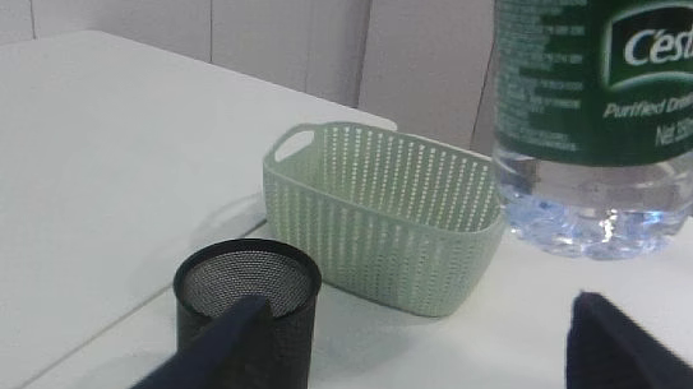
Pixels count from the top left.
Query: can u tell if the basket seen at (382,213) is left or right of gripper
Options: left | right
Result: left
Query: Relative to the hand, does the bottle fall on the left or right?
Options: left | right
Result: right
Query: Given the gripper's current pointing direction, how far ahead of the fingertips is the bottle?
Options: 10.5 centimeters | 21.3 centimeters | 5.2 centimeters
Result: 5.2 centimeters
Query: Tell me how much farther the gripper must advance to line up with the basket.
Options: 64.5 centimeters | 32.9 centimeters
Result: 32.9 centimeters
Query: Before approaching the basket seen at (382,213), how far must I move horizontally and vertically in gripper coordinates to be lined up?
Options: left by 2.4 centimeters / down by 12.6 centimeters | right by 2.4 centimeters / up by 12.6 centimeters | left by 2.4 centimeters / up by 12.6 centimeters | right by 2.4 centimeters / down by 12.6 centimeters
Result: left by 2.4 centimeters / down by 12.6 centimeters
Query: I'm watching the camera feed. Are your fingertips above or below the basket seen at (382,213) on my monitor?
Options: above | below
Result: below
